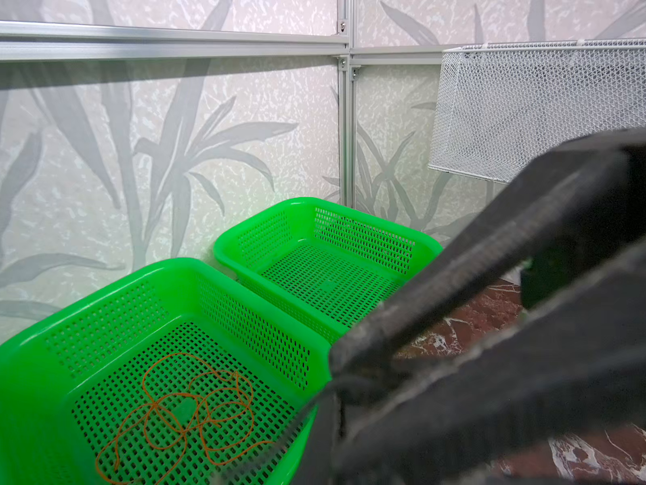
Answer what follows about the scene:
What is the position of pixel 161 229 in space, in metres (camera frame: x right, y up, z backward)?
(-0.263, 0.020, -0.464)

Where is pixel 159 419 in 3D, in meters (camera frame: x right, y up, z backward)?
(-0.206, -0.210, -0.361)

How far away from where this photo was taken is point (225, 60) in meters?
0.453

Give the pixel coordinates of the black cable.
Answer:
(290, 433)

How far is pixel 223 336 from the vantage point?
0.452 metres

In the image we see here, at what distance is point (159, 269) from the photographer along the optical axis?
18.05 inches

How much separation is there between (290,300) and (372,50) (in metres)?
0.518

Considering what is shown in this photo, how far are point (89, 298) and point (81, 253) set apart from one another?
61 mm

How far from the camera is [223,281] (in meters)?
0.423

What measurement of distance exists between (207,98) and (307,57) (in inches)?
9.38

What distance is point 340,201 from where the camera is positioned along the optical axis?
809 millimetres

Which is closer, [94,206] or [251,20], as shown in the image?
[94,206]

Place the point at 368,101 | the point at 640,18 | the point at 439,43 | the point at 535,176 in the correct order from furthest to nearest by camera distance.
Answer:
the point at 368,101, the point at 439,43, the point at 640,18, the point at 535,176

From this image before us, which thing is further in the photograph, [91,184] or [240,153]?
[240,153]

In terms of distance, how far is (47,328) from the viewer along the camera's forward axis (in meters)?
0.372

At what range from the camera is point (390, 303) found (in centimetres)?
6.2

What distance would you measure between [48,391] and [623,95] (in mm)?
799

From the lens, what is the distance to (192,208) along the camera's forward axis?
0.492m
